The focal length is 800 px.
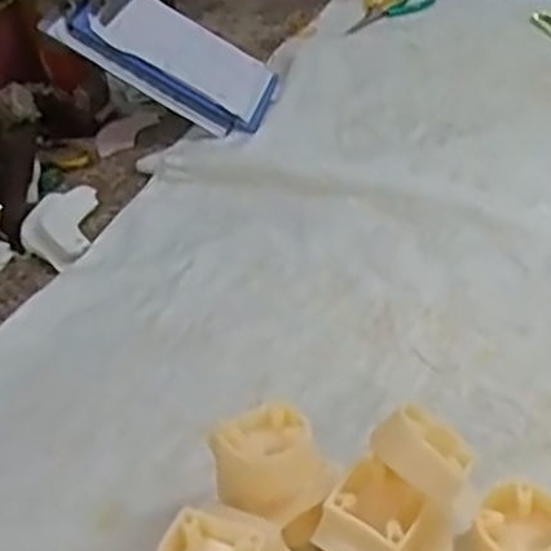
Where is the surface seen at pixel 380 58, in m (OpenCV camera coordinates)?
(0.138, -0.283, 1.033)

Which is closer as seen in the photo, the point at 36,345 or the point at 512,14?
the point at 36,345

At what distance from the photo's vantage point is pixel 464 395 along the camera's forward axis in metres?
0.531

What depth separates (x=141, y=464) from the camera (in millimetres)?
518

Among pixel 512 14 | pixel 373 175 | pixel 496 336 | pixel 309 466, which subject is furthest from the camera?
pixel 512 14

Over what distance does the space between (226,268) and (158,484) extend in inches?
8.95

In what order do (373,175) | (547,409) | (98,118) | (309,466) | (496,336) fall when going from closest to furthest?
(309,466)
(547,409)
(496,336)
(373,175)
(98,118)

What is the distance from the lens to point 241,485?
0.411m

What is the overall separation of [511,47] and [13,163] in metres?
0.633

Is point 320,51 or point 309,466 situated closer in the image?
point 309,466

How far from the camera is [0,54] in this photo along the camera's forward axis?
37.49 inches

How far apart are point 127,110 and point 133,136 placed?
0.111 metres

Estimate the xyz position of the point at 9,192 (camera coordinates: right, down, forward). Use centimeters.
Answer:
(-26.0, -8.2, 79.4)

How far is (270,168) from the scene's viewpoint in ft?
2.575

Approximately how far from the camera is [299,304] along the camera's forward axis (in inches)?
24.83

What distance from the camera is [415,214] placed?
702mm

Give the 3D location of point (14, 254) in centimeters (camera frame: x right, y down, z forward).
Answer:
(-23.8, -2.0, 74.5)

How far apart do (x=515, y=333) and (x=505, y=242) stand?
109 millimetres

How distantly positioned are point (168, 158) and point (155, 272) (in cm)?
19.3

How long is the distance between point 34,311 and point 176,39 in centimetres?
43.9

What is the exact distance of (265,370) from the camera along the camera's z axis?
57.1cm

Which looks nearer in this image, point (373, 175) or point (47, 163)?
point (373, 175)

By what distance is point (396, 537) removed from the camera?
0.386 meters
